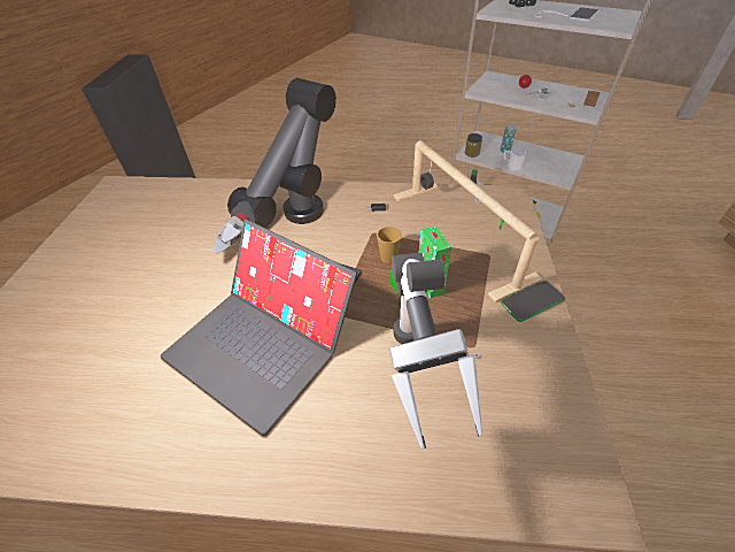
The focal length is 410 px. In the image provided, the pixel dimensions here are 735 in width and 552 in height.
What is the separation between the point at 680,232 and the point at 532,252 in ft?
5.60

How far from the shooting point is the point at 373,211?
4.348 feet

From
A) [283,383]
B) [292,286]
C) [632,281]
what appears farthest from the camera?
[632,281]

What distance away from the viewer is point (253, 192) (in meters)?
1.19

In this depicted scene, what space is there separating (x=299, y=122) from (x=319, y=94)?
95mm

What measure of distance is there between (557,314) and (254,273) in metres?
0.77

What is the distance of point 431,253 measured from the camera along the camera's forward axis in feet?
3.21

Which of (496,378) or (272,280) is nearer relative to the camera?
(496,378)

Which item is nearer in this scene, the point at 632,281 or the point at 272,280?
the point at 272,280

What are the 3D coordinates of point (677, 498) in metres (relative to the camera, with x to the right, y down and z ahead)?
(0.973, 0.699, 1.282)

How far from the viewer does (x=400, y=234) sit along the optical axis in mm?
1122

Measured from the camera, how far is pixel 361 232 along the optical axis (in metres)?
1.26

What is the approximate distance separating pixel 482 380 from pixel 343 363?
0.31m

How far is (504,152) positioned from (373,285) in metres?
1.27

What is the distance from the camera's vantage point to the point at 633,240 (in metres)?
2.10

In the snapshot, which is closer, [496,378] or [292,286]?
[496,378]

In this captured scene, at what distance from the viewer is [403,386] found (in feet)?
2.25

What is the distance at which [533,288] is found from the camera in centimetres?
107.6

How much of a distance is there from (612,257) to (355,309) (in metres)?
1.59

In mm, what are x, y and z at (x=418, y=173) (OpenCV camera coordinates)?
(166, -334, 1325)

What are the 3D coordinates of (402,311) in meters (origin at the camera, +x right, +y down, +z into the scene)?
(0.078, 0.078, 0.909)

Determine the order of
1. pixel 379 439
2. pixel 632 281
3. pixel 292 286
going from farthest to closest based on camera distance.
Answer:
pixel 632 281 > pixel 292 286 > pixel 379 439

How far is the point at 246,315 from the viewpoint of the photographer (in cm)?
103.1
